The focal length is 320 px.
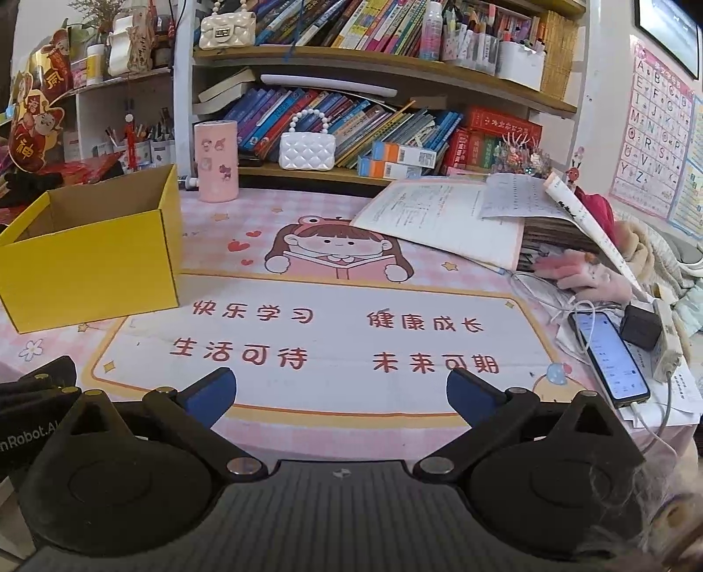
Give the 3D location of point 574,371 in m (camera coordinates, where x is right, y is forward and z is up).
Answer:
(0.285, 0.314, -0.096)

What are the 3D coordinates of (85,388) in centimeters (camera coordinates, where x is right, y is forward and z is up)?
(-24.3, 23.5, -9.3)

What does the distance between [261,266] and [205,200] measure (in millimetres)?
299

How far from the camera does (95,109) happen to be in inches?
27.31

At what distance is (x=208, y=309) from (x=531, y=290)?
0.46m

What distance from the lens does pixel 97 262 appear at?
10.84 inches

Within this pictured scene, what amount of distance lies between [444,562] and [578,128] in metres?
0.89

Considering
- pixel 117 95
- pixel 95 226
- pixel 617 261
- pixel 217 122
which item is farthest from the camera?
pixel 117 95

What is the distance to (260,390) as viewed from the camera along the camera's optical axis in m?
0.27

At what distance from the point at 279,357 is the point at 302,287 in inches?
4.78

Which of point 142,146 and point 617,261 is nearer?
point 617,261

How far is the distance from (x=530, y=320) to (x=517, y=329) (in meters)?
0.04

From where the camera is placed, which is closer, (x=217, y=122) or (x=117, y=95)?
(x=217, y=122)

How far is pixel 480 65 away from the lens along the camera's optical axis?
53.7cm

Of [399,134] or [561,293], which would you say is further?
[399,134]

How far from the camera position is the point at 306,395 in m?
0.27

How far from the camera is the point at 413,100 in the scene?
2.167ft

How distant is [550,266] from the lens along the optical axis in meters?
0.47

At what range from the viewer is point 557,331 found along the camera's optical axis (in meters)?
0.38

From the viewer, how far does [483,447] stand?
6.0 cm

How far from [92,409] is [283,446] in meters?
0.19

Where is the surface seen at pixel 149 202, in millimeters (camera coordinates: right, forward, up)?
(-305, 451, 143)

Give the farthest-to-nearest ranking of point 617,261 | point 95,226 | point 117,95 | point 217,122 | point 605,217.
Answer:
point 117,95, point 605,217, point 217,122, point 617,261, point 95,226
